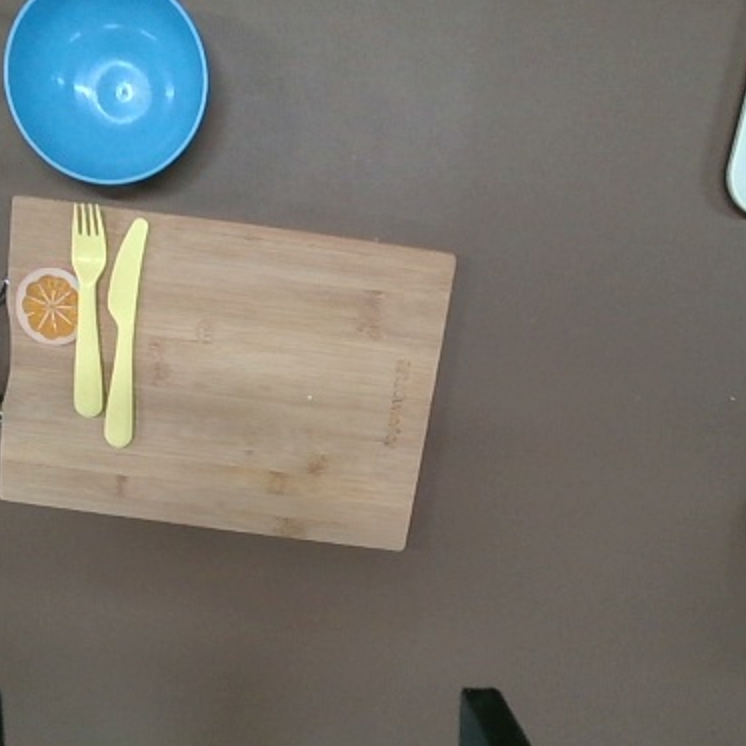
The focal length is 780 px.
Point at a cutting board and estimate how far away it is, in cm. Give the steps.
Location: (235, 375)
Edge pixels: (11, 347), (431, 402)
Size in the image = sqrt((431 - 11)^2 + (402 - 347)^2) = 424 px
True size: about 32.6 cm
Depth = focal length * true size / size in the image = 780 * 32.6 / 424 = 60.0 cm
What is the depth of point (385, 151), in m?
0.57
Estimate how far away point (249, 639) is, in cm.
65.8
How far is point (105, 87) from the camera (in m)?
0.55
